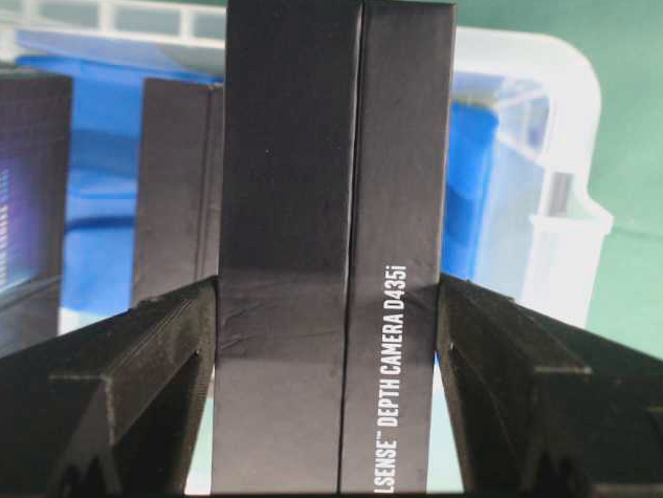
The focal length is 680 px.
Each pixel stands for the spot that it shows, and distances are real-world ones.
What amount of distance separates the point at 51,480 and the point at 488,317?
74mm

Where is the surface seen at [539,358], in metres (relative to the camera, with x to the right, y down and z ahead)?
(0.031, 0.016, 0.100)

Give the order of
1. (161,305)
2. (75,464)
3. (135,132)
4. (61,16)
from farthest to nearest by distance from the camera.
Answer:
(135,132) → (61,16) → (161,305) → (75,464)

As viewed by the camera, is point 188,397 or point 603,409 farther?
point 188,397

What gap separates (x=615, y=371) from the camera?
0.095 meters

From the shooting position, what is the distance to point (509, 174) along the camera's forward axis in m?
0.310

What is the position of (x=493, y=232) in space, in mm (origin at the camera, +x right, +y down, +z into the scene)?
(81, -8, 340)

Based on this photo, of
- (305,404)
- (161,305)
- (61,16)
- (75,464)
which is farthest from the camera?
(61,16)

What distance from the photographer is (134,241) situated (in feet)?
1.043

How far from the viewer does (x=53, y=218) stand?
407 millimetres

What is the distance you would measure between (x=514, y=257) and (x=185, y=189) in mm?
147

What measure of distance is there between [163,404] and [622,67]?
0.337 meters

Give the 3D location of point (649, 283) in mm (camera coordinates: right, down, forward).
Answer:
(184, 20, 393)

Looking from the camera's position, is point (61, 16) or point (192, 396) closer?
point (192, 396)

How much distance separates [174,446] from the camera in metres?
0.123

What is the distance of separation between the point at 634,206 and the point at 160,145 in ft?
0.858

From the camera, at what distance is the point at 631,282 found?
0.394 meters

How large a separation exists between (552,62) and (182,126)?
15.9 centimetres

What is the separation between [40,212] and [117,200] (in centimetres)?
4.4

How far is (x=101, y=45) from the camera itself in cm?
28.7

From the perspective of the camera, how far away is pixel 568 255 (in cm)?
24.0

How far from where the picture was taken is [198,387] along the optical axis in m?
0.136

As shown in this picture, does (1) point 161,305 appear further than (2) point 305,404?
No
